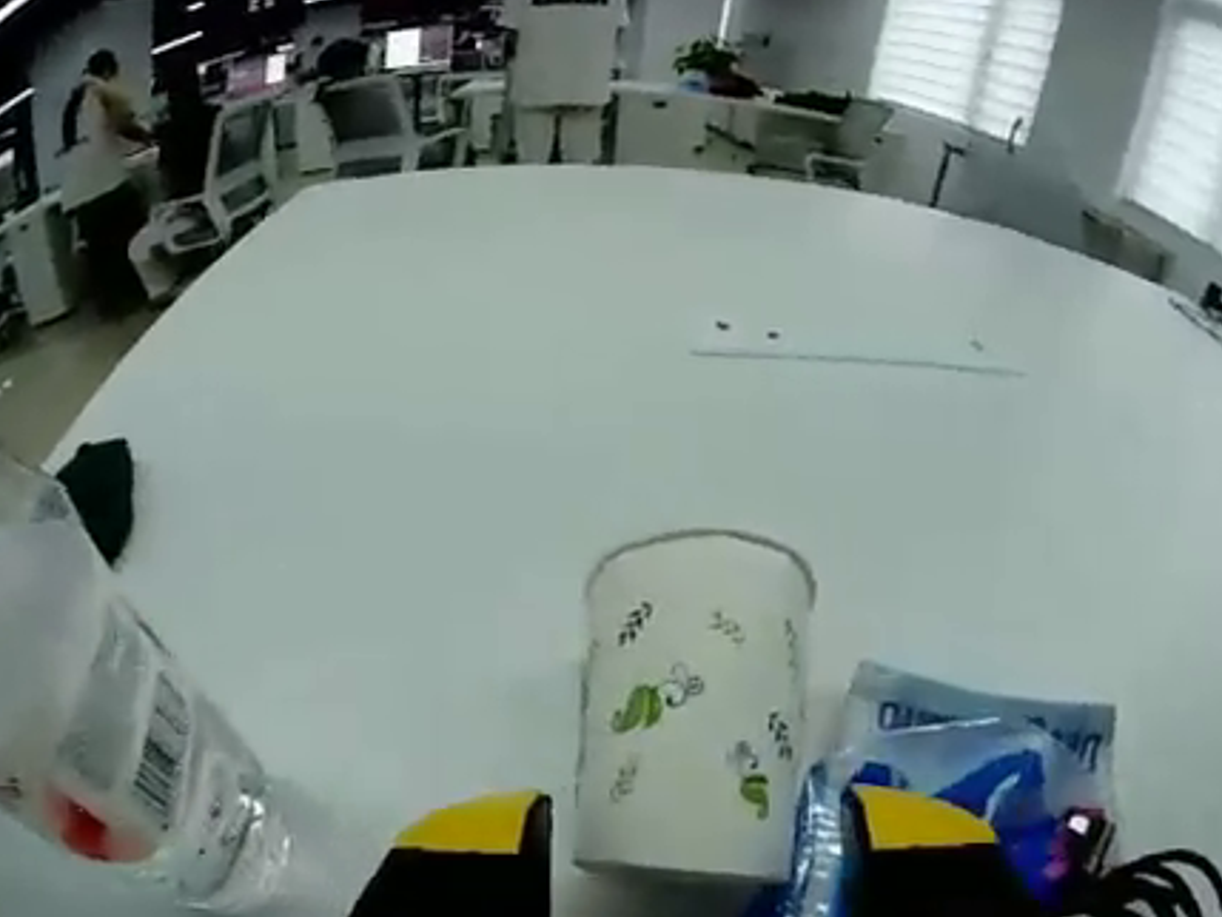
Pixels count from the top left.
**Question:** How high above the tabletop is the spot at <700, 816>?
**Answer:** About 0.054 m

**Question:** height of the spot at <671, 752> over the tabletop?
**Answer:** About 0.057 m

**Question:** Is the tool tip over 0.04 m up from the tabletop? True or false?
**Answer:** True

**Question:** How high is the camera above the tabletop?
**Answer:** About 0.178 m

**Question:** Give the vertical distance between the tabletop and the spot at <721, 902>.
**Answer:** About 0.000 m

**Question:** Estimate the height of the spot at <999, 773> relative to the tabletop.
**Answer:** About 0.044 m

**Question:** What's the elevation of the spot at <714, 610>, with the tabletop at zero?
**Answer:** About 0.066 m

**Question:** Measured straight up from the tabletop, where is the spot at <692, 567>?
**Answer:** About 0.068 m

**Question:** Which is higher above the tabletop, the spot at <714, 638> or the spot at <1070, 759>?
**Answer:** The spot at <714, 638>

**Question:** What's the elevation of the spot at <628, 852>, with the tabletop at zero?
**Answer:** About 0.047 m

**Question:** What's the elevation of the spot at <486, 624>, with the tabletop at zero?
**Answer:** About 0.000 m

